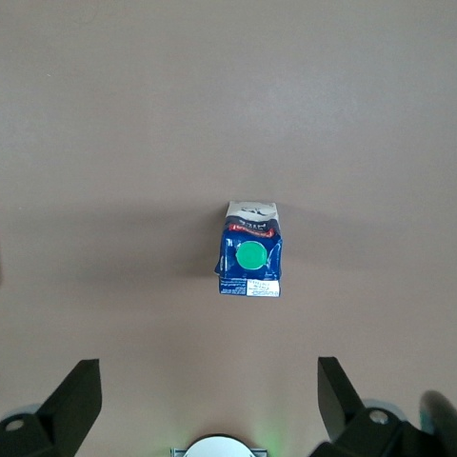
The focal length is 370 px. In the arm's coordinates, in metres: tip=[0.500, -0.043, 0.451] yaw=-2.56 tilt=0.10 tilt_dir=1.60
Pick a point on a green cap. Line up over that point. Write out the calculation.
Green cap: at (251, 254)
Where the gripper would land: (233, 234)
Gap right in the image ≈ 0.020 m
Gap up in the image ≈ -0.018 m
Image right, in the arm's axes = (cos(yaw), sin(yaw)) = (cos(-2.56), sin(-2.56)) = (-0.836, -0.549)
Image up, in the arm's axes = (-sin(yaw), cos(yaw)) = (0.549, -0.836)
Move = gap right · image right + gap up · image up = 0.020 · (-0.836, -0.549) + (-0.018) · (0.549, -0.836) = (-0.027, 0.004) m
Target = tip + move = (0.500, -0.043) + (-0.027, 0.004) = (0.473, -0.039) m
Length of the move = √((-0.027)² + 0.004²) = 0.027 m
Lined up to begin with (within 0.02 m)? 0.027 ≥ 0.02, so no
